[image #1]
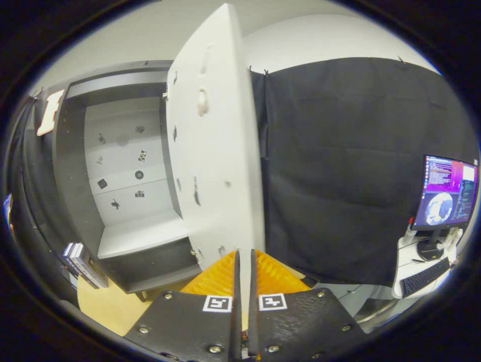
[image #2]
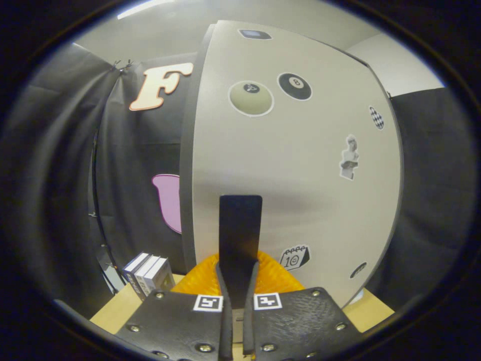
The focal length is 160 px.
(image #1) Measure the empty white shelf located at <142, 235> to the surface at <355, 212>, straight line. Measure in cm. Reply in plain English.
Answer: The straight-line distance between the empty white shelf located at <142, 235> and the surface at <355, 212> is 93.9 cm.
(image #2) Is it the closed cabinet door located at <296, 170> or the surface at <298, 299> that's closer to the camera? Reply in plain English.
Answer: Between the closed cabinet door located at <296, 170> and the surface at <298, 299>, the one more in the foreground is the surface at <298, 299>.
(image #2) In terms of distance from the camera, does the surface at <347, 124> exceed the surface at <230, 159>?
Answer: Yes
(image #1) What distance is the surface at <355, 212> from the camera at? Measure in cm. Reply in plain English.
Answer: From the lens, the surface at <355, 212> is about 67.0 cm away.
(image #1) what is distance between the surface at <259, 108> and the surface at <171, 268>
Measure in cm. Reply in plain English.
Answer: From the surface at <259, 108> to the surface at <171, 268> it is 113.5 cm.
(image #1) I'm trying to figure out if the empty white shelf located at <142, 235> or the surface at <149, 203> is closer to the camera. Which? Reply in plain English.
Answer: Weighing the empty white shelf located at <142, 235> against the surface at <149, 203> for camera distance, the nearer is the empty white shelf located at <142, 235>.
